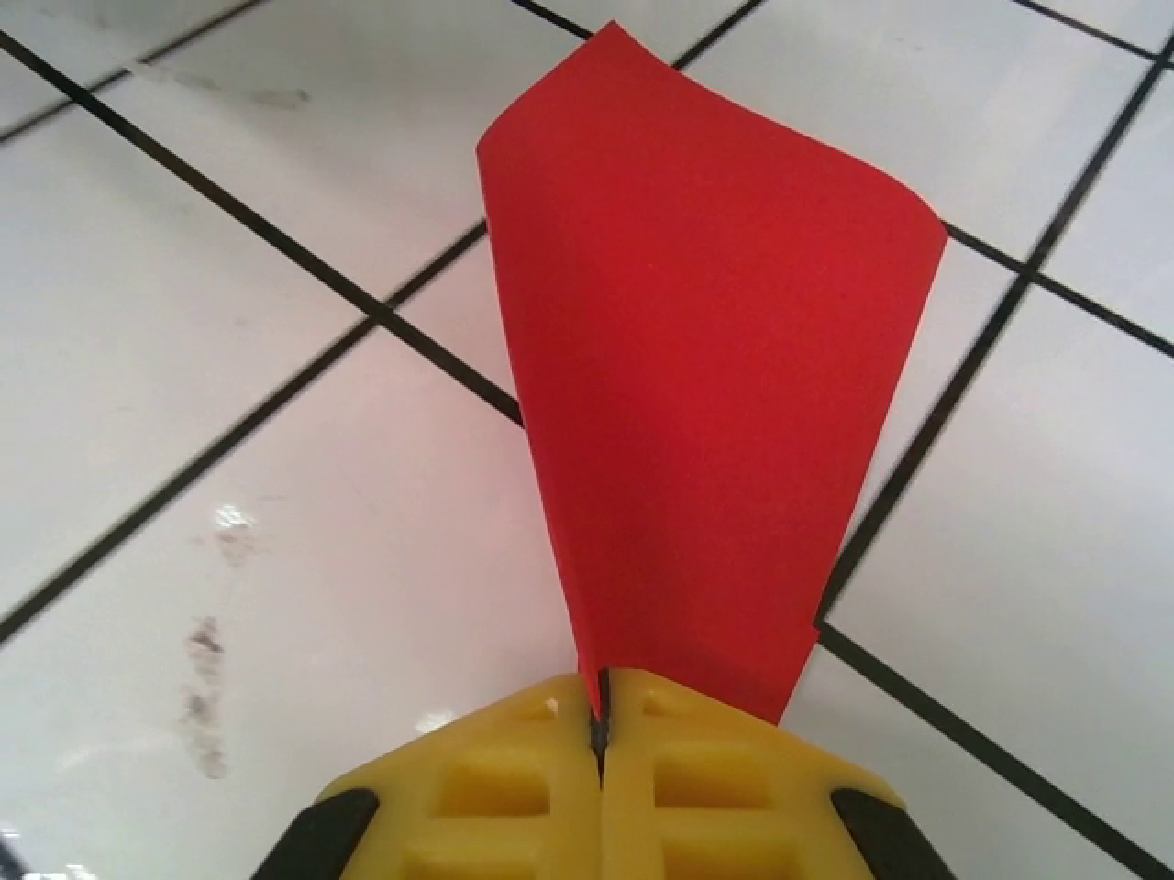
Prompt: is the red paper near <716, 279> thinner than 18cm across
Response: Yep.

